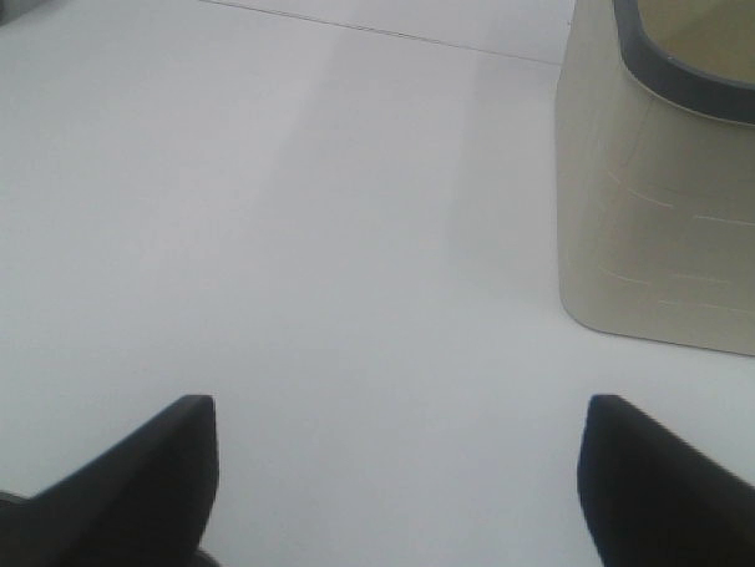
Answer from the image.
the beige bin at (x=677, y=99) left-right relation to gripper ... right
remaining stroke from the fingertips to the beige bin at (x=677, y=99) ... 0.213 metres
